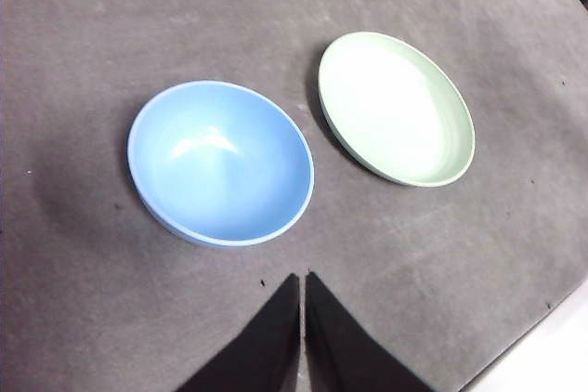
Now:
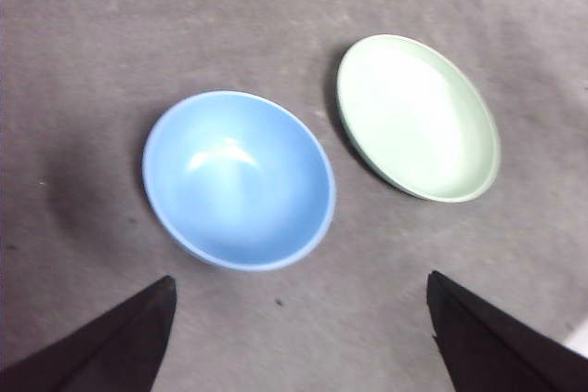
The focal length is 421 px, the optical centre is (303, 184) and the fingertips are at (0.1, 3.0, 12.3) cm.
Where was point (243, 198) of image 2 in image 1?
[227, 184]
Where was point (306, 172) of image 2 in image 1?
[287, 158]
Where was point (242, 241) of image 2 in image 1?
[226, 222]
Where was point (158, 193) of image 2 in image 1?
[143, 176]
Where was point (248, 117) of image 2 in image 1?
[231, 106]
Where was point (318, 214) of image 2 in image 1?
[298, 195]
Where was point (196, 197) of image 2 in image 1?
[181, 182]
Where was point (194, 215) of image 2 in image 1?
[179, 198]
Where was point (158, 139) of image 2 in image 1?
[142, 125]
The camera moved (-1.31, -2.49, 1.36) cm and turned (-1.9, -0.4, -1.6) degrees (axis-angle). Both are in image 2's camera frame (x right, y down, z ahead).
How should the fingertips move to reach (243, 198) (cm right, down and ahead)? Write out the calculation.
In image 1: (227, 184)
Lens distortion: small
Corrected for the turn = (227, 184) rotated by (1.9, 0.4, 1.6) degrees = (230, 168)
Parallax in y = 168 - 198 = -30 px
Pixels from centre = 168 - 184 = -16 px
Depth = (focal length * move down - pixels from centre * move ahead) / parallax = (421 * (-2.49) - (-16) * 1.36) / (-30) = (-1048.29 - (-21.76)) / (-30) = -1026.53 / (-30) = 34.2 cm
Right of the camera = (x - centre x) * depth / focal length = (243 - 303) * 34.2 / 421 = -4.9 cm
Down from the camera = (y - centre y) * depth / focal length = (198 - 184) * 34.2 / 421 = 1.1 cm
Offset = (right, down, depth) - fingertips = (-4.9, 1.1, 34.2) - (0.1, 3.0, 12.3) = (-5.0, -1.9, 21.9) cm
Is that point where the fingertips would close? no
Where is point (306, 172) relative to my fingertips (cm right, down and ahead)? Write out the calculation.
In image 1: (287, 158)
Lens distortion: small
Corrected for the turn = (287, 158) rotated by (1.9, 0.4, 1.6) degrees = (291, 144)
Parallax in y = 144 - 172 = -28 px
Pixels from centre = 144 - 184 = -40 px
Depth = (focal length * move down - pixels from centre * move ahead) / parallax = (421 * (-2.49) - (-40) * 1.36) / (-28) = (-1048.29 - (-54.4)) / (-28) = -993.89 / (-28) = 35.5 cm
Right of the camera = (x - centre x) * depth / focal length = (306 - 303) * 35.5 / 421 = 0.3 cm
Down from the camera = (y - centre y) * depth / focal length = (172 - 184) * 35.5 / 421 = -1.0 cm
Offset = (right, down, depth) - fingertips = (0.3, -1.0, 35.5) - (0.1, 3.0, 12.3) = (0.2, -4.0, 23.2) cm
Is that point where the fingertips would close? no
